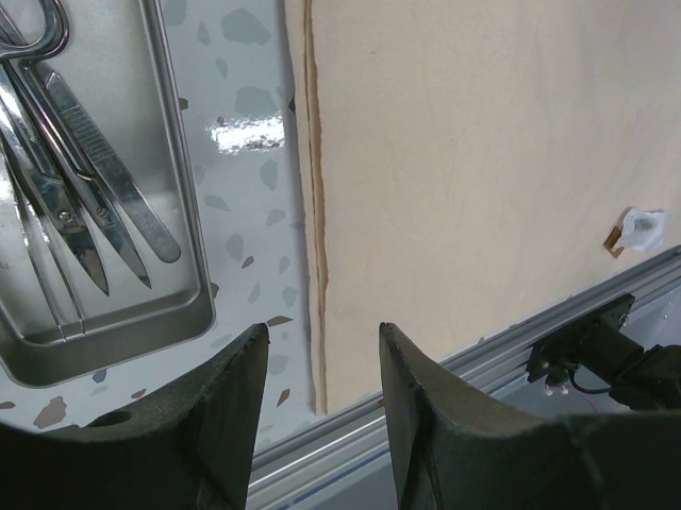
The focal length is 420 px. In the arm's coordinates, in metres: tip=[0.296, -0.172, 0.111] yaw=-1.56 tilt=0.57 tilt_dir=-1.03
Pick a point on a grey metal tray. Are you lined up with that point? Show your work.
Grey metal tray: at (114, 64)
Going straight down, the gripper lands at: (239, 215)
Offset right in the picture ≈ -0.041 m
Offset up in the picture ≈ 0.077 m
Picture right, in the arm's axes = (cos(yaw), sin(yaw)) = (cos(-1.56), sin(-1.56)) = (0.011, -1.000)
Picture up, in the arm's axes = (-sin(yaw), cos(yaw)) = (1.000, 0.011)
Move = offset right × picture right + offset up × picture up = -0.041 × (0.011, -1.000) + 0.077 × (1.000, 0.011) = (0.077, 0.042) m
Goal = tip + move = (0.296, -0.172) + (0.077, 0.042) = (0.373, -0.130) m
Length of the move = √(0.077² + 0.042²) = 0.088 m
Lined up (within 0.02 m)? 0.088 ≥ 0.02, so no
